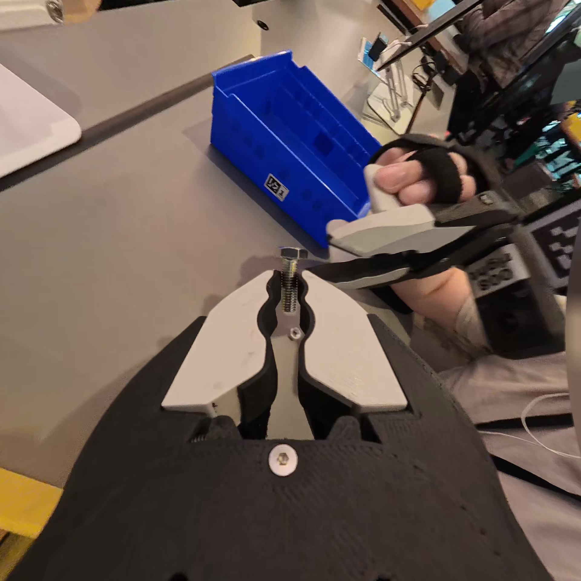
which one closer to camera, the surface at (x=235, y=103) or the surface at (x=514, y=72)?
surface at (x=235, y=103)
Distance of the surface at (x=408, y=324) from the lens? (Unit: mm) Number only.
481
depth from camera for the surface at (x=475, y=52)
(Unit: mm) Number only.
1497
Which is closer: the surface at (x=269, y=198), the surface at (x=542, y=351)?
surface at (x=542, y=351)
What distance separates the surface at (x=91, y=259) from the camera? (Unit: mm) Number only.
271
